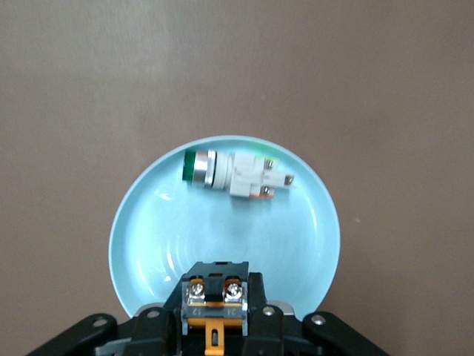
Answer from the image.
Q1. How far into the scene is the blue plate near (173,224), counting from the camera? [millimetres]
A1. 233 mm

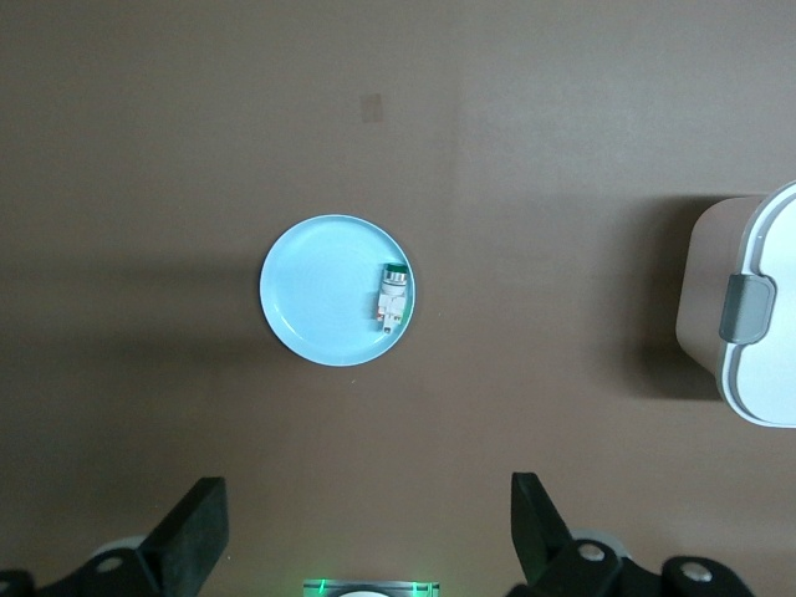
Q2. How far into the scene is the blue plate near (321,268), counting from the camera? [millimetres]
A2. 583 mm

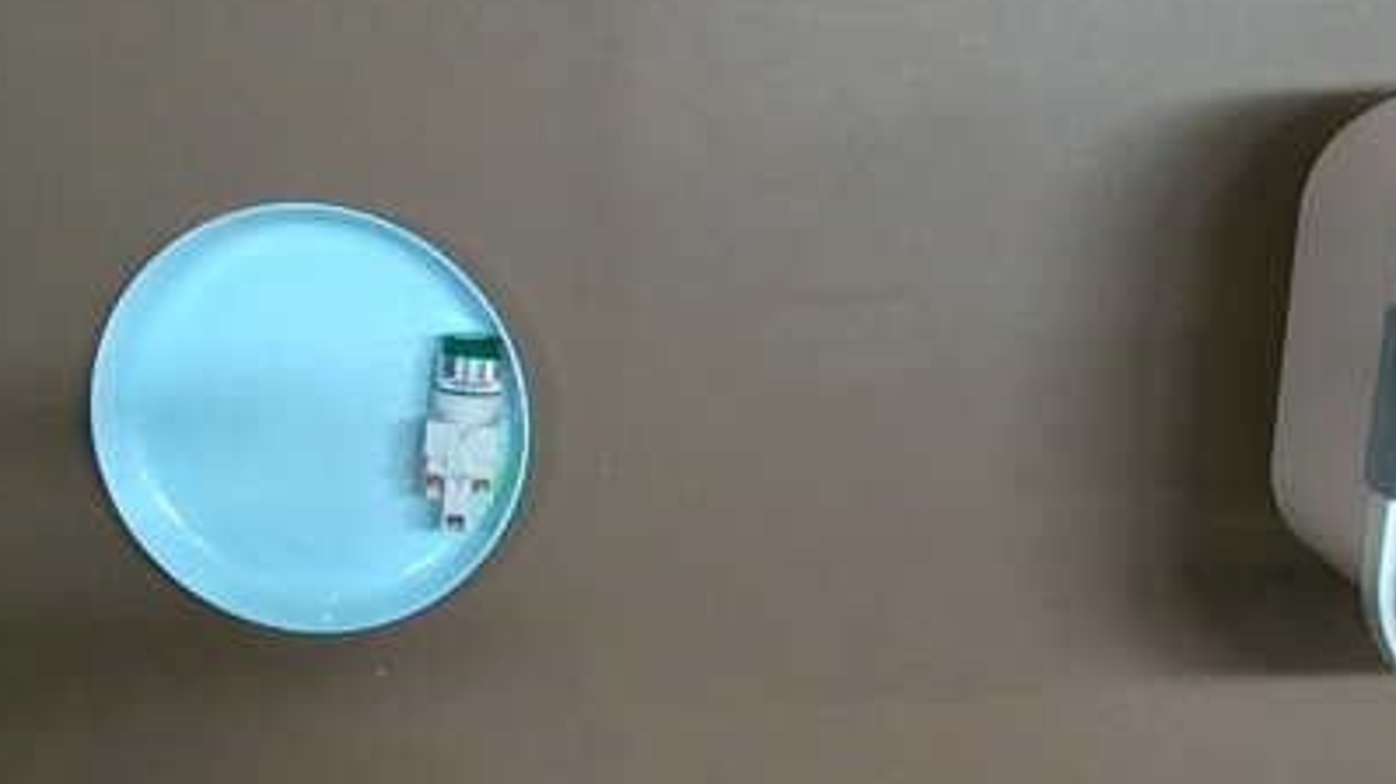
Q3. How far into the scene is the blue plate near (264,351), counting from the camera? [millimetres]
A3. 578 mm

